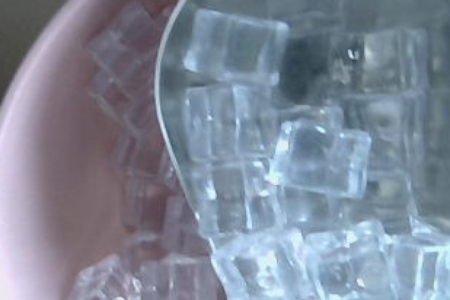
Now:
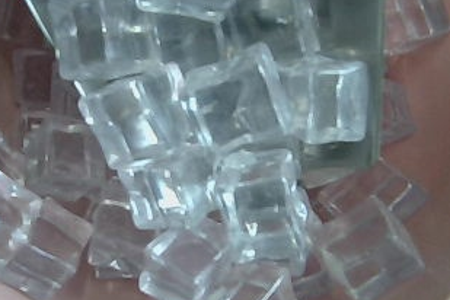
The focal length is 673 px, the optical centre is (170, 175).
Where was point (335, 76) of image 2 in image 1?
[436, 252]
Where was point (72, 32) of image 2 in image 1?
[211, 197]
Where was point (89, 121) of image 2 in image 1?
[219, 273]
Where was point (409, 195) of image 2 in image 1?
out of view
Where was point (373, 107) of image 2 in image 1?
out of view
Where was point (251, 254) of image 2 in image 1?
out of view
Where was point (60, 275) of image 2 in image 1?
out of view
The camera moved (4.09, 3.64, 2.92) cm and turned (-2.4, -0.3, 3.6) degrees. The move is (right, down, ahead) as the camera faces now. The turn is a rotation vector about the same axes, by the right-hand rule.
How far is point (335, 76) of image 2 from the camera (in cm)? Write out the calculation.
Match in image 1: (436, 252)
Lens distortion: small
Without the rotation = (436, 252) rotated by (2.4, 0.3, -3.6) degrees = (443, 207)
Disparity in y = 207 - 76 = 131 px
Pixels from centre = 207 - 175 = 32 px
Depth = (focal length × move down - pixels from centre × move ahead) / disparity = (673 × 3.64 - 32 × 2.92) / 131 = (2449.72 - 93.44) / 131 = 2356.28 / 131 = 18.0 cm
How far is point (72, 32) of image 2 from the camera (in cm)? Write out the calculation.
Match in image 1: (211, 197)
Lens distortion: small
Without the rotation = (211, 197) rotated by (2.4, 0.3, -3.6) degrees = (215, 166)
Disparity in x = 215 - 72 = 143 px
Pixels from centre = 215 - 170 = 45 px
Depth = (focal length × move right - pixels from centre × move ahead) / disparity = (673 × 4.09 - 45 × 2.92) / 143 = (2752.57 - 131.4) / 143 = 2621.17 / 143 = 18.3 cm
